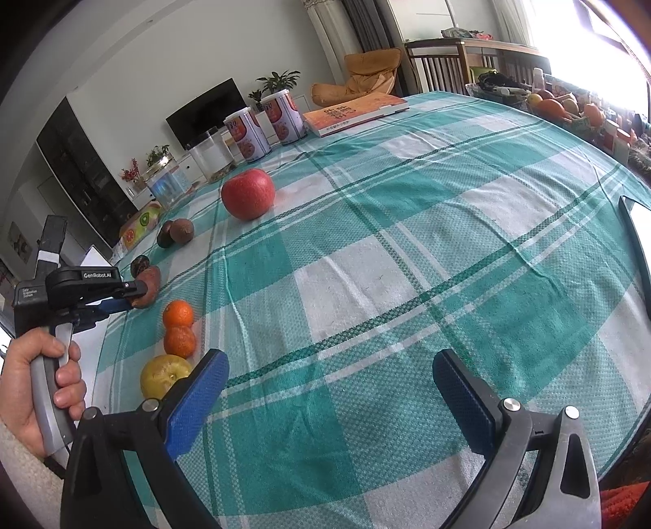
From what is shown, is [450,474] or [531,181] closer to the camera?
[450,474]

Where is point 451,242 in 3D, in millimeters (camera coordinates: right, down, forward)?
(95, -29, 178)

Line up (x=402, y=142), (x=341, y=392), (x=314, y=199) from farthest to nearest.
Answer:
(x=402, y=142)
(x=314, y=199)
(x=341, y=392)

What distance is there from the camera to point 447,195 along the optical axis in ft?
0.701

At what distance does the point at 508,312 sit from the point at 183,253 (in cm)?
39.0

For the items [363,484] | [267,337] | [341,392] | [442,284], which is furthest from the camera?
[267,337]

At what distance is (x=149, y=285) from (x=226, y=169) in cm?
35.0

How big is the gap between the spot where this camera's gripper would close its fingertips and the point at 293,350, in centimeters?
4.3

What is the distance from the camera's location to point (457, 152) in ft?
0.852

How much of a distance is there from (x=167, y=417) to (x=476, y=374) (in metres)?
0.144

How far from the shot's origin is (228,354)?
180 millimetres

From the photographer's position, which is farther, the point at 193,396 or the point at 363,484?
the point at 363,484

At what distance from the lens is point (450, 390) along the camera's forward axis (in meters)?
0.089

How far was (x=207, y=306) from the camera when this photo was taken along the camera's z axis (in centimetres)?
22.6

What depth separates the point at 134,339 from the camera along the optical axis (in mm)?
242

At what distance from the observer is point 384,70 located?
155.4cm

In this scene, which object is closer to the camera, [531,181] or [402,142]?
[531,181]

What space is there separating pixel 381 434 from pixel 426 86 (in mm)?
2542

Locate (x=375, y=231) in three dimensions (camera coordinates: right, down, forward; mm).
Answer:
(40, -42, 214)

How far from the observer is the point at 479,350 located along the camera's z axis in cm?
12.1

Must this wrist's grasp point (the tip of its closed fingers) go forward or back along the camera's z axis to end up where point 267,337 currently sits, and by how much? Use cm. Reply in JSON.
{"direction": "forward", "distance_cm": 5.0}

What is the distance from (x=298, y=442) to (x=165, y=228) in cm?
39.1

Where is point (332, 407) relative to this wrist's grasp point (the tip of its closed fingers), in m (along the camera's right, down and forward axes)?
(0.000, 0.037, 0.002)

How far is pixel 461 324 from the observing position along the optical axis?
136mm

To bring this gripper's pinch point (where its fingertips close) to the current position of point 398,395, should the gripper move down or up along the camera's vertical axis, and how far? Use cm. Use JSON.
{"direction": "down", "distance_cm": 2.7}

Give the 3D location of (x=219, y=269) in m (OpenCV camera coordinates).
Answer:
(-0.121, -0.011, 0.256)

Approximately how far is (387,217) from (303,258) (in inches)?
3.34
